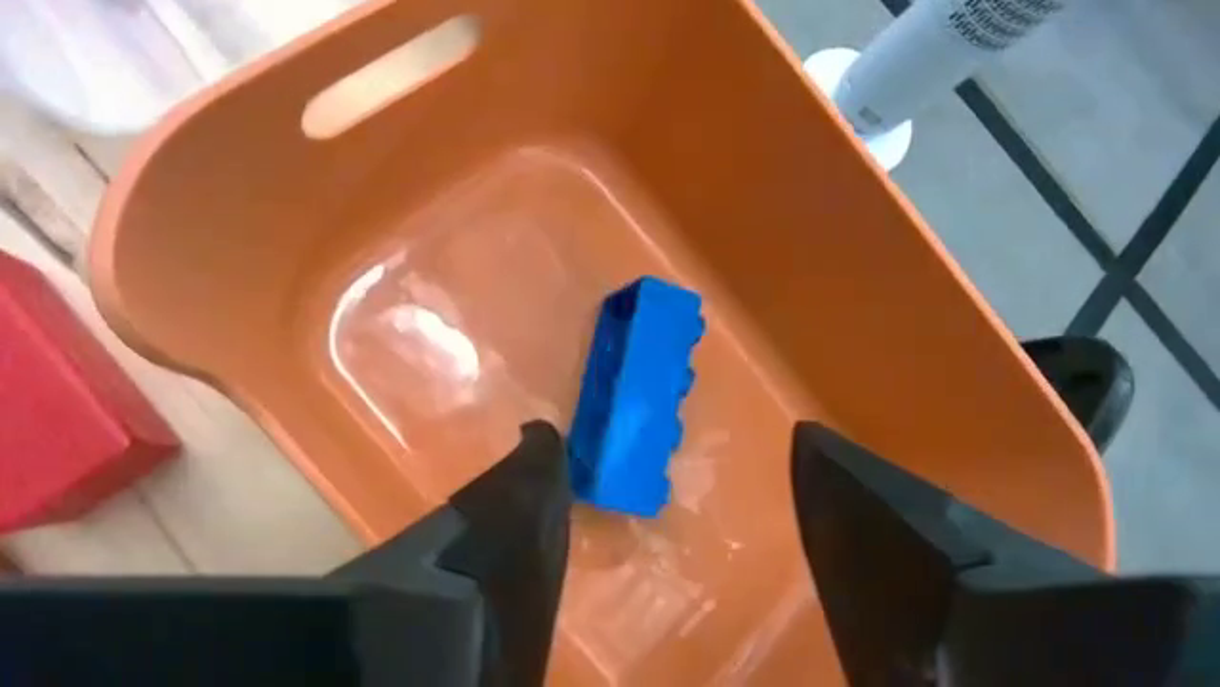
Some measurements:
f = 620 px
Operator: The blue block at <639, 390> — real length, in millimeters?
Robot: It comes to about 65 mm.
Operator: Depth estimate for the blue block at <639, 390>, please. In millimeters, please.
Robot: Estimated at 172 mm.
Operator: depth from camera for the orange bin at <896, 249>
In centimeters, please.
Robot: 16.1 cm.
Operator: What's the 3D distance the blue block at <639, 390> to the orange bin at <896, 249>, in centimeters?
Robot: The distance is about 7.8 cm.
